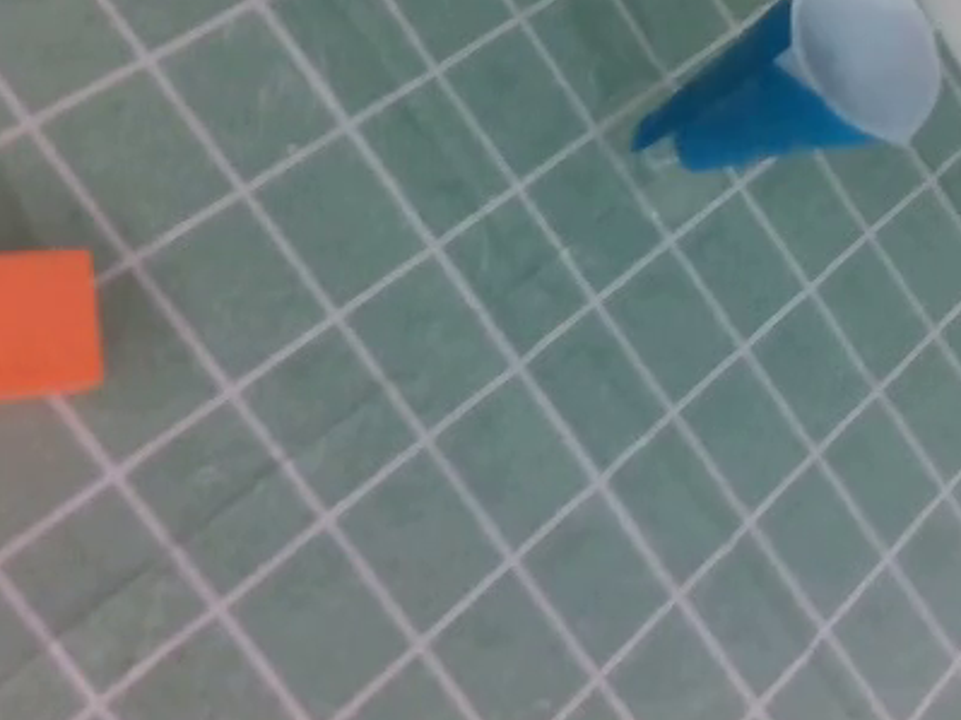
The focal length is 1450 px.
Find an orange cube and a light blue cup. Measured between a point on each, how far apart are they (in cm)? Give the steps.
Orange cube: at (15, 316), depth ≈ 38.4 cm
Light blue cup: at (834, 66), depth ≈ 44.1 cm
Difference across the image ≈ 23.3 cm
Depth difference = 44.1 - 38.4 = 5.7 cm
Total distance = √(difference across the image² + depth difference²) = √(23.3² + 5.7²) = 24.0 cm
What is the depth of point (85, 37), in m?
0.446
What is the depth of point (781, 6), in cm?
45.3
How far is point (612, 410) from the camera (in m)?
0.517
